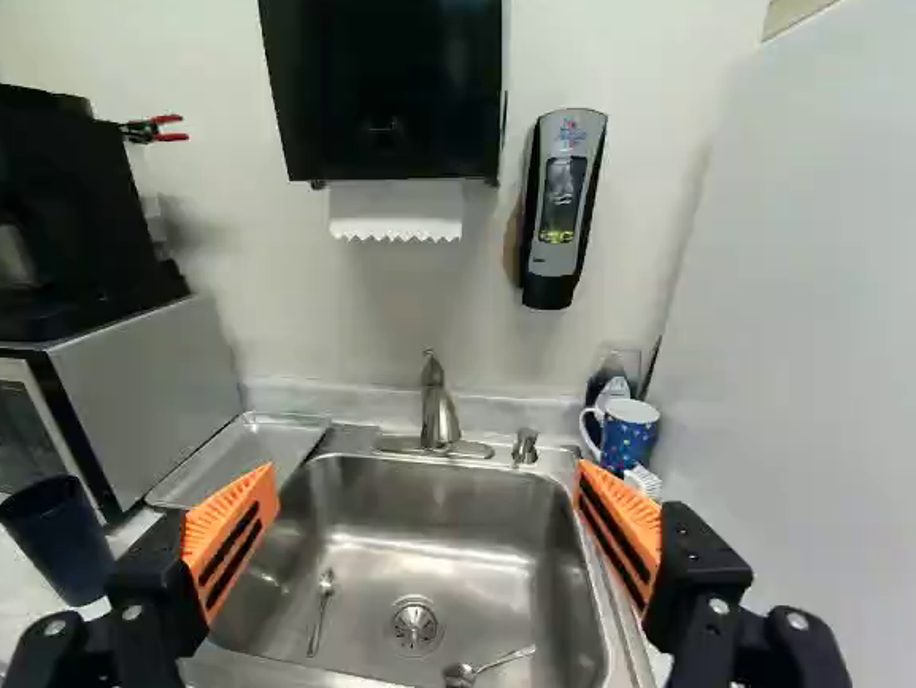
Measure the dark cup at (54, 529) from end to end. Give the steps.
Actual span ≈ 17.6 cm
Opposite edges: (31, 486), (92, 601)
Apparent span = √((92 - 31)² + (601 - 486)²) = 130 px
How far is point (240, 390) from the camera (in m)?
0.924
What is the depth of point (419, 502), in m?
0.801
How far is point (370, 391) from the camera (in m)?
0.876
